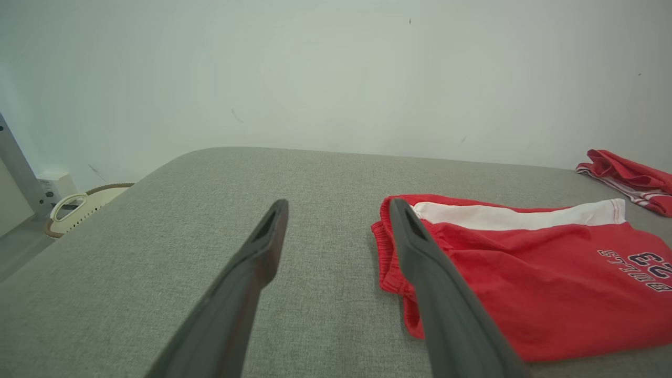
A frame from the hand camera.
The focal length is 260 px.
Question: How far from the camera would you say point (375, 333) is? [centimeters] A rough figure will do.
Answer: It's roughly 17 centimeters from the lens.

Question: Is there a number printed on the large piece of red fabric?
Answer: Yes, a number is printed on the red fabric.

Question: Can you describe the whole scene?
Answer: Two dark gripper fingers reach over a plain grey surface with a pale wall behind it. Red fabric items with white parts lie on the right side, and part of a round object with a tan rim shows beyond the left edge.

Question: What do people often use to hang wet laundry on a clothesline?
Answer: Clothespins

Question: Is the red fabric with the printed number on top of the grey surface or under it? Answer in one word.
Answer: On

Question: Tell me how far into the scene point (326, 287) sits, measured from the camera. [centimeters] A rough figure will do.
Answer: I'd say 20 centimeters.

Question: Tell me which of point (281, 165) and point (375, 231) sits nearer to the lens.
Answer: That would be point (375, 231).

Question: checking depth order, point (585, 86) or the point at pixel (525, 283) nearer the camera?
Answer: Pretty sure it's the point at pixel (525, 283).

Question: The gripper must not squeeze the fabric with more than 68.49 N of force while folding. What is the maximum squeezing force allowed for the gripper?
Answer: 68.49 N

